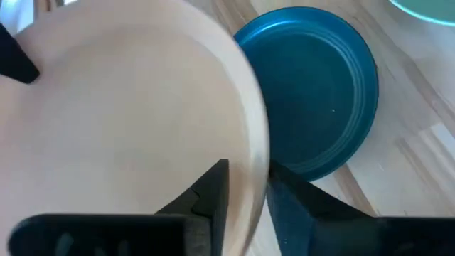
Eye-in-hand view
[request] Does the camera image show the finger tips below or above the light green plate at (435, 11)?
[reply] below
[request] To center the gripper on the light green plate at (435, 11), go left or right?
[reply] right
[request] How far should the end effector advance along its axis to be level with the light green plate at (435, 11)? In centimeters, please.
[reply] 11.6 centimeters
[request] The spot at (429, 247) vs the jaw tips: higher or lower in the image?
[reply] lower
